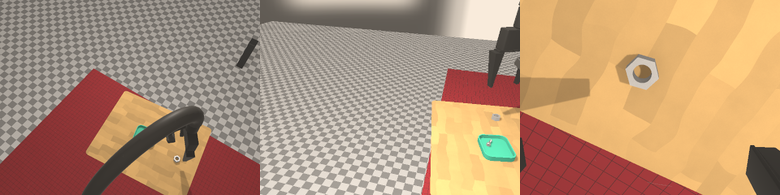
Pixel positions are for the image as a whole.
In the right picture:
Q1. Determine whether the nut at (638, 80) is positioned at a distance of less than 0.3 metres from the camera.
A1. yes

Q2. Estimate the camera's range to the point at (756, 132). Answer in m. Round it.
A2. ~0.24 metres

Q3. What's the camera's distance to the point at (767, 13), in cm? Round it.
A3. ~20 centimetres

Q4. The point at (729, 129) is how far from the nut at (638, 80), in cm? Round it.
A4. ~10 centimetres

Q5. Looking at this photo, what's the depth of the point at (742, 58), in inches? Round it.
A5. ~9 inches

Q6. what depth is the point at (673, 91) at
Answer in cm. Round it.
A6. ~23 centimetres

